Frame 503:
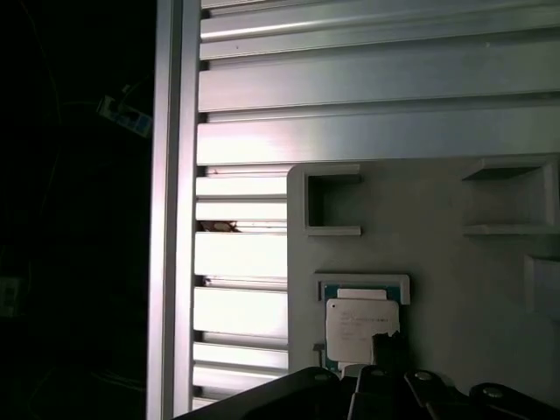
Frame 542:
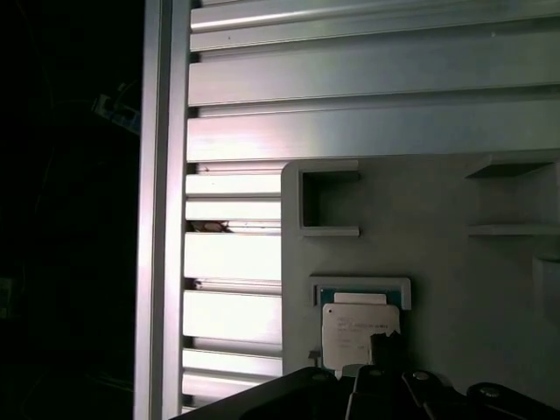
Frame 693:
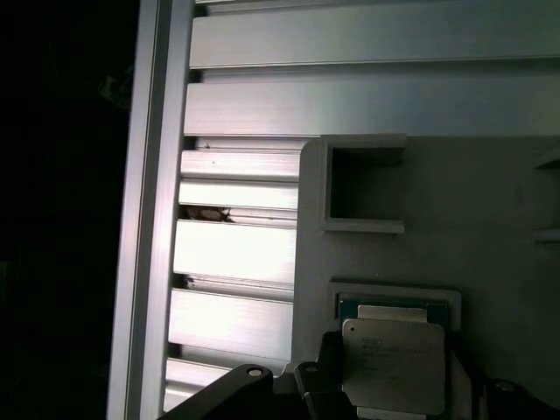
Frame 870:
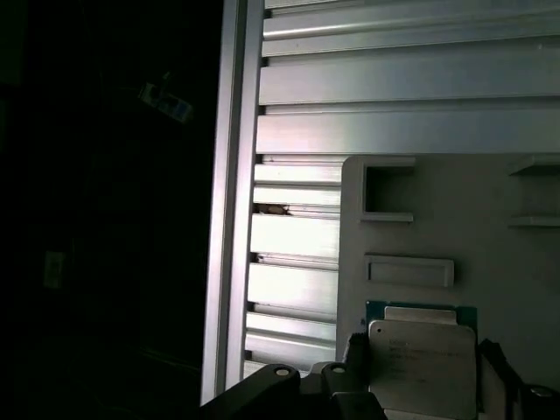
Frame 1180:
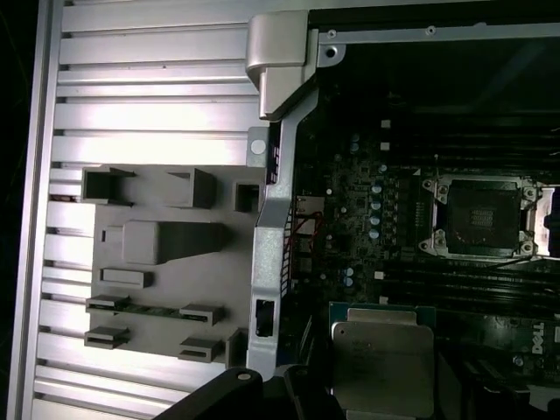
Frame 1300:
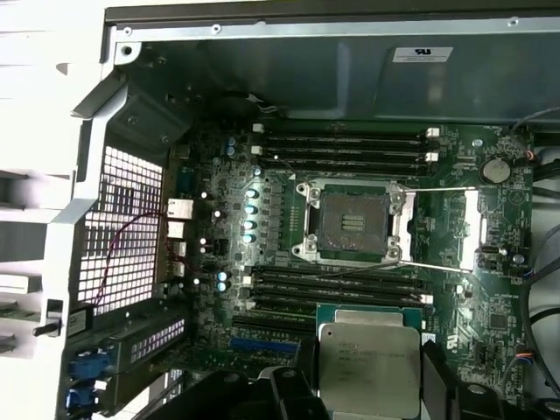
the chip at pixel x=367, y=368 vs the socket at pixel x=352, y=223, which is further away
The socket is further.
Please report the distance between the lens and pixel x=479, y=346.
Maybe 25.1 cm.
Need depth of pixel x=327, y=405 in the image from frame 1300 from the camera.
14.5 cm or so.
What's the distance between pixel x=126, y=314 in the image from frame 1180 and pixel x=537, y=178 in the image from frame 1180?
Roughly 38.6 cm in a straight line.
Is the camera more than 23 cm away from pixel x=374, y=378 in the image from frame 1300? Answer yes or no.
No
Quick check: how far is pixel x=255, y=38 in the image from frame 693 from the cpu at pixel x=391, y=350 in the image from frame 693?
About 16.2 cm.
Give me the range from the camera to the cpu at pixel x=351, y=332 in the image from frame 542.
Somewhere near 18.5 cm.
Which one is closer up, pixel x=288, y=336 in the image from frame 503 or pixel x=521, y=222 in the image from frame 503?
Pixel x=521, y=222 in the image from frame 503, I think.
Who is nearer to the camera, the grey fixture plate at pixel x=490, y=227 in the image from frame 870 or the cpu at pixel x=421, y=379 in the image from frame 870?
The cpu is nearer.
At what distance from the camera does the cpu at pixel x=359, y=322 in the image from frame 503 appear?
Around 19.7 cm.
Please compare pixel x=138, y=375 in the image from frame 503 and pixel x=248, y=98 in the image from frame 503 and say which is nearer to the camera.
Pixel x=248, y=98 in the image from frame 503 is the nearer one.
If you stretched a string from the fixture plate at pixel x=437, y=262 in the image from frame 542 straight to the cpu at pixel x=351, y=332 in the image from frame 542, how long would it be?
Around 6.0 cm.
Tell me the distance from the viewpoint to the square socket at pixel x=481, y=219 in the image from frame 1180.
Looks like 28.0 cm.
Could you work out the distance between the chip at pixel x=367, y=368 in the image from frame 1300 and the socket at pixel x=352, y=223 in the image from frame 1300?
14.7 cm or so.
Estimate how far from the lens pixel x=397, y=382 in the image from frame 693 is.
Approximately 10.9 cm.
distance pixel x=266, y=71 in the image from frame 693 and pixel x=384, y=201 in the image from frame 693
Close to 9.4 cm.
